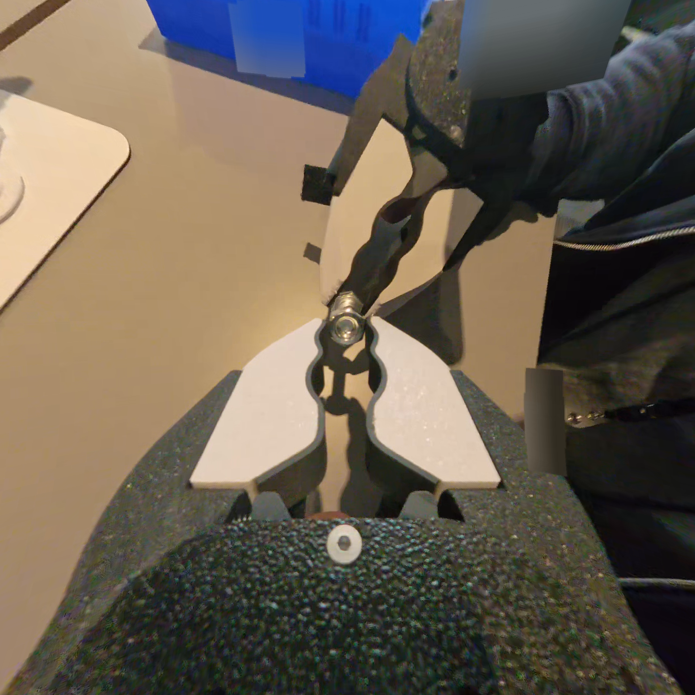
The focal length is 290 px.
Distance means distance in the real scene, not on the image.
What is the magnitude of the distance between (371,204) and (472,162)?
0.181 feet

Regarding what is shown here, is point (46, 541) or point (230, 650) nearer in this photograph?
point (230, 650)

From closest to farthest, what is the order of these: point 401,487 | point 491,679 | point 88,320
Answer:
point 491,679 → point 401,487 → point 88,320

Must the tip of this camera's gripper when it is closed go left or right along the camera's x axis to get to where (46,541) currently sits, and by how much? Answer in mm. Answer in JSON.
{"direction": "left", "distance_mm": 177}

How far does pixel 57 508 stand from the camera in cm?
17.7

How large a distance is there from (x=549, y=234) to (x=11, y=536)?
0.468 metres

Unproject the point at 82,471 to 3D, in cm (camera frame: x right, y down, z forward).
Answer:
(-16.8, 7.8, 18.5)

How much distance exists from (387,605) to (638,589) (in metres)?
0.216

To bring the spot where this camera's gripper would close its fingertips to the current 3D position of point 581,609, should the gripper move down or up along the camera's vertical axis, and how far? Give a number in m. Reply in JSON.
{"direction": "down", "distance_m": 0.051}

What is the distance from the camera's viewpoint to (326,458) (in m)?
0.078

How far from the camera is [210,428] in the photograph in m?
0.074

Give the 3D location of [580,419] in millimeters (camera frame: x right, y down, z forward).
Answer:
(197, 61, 246)

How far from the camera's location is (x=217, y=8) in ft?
0.916

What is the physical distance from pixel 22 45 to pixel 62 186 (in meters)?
0.200

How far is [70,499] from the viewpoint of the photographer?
179mm

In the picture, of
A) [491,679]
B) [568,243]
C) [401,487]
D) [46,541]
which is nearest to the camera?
[491,679]

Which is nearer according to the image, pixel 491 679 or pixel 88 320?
pixel 491 679

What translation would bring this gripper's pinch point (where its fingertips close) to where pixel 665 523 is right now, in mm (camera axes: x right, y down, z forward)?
(191, 117, 32)

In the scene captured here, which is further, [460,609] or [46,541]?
[46,541]

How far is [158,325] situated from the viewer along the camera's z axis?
0.719 feet

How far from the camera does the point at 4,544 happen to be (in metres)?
0.169

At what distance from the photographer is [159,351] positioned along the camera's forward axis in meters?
0.213

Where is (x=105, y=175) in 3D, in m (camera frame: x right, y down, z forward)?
(-0.210, -0.149, 0.252)

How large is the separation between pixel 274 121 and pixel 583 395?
0.397m

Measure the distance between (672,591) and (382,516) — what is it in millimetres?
149

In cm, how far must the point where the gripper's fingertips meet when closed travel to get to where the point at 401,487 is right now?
8.7

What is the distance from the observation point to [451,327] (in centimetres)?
24.4
